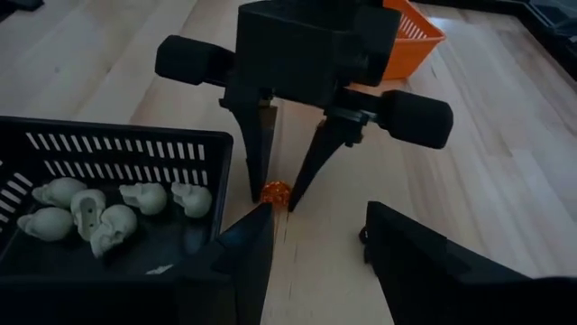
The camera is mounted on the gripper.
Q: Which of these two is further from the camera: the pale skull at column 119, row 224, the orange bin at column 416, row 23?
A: orange bin
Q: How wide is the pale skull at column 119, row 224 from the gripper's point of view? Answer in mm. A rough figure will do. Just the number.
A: 20
